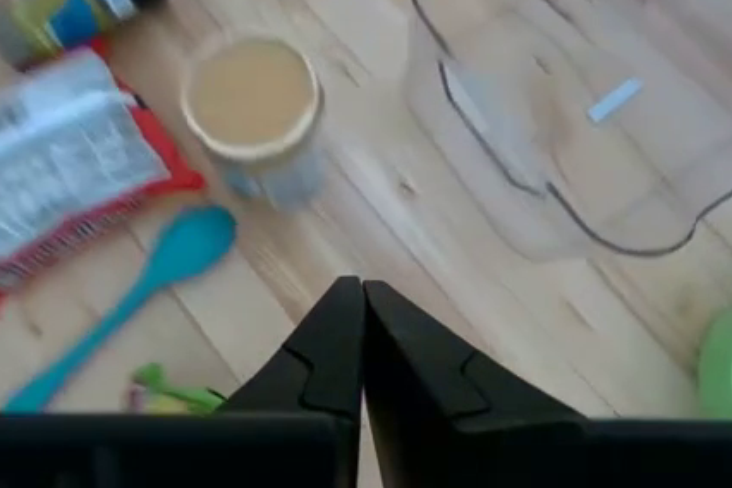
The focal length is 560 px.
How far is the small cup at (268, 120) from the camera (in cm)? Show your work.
Real size ≈ 5.6 cm
Edges: (185, 119), (319, 122)
Apparent size = √((319 − 185)² + (122 − 119)²) = 134 px
Depth = focal length × real size / apparent size = 560 × 5.6 / 134 = 23.4 cm
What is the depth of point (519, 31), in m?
0.361
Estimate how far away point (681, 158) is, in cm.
34.0
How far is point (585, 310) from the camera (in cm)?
32.1
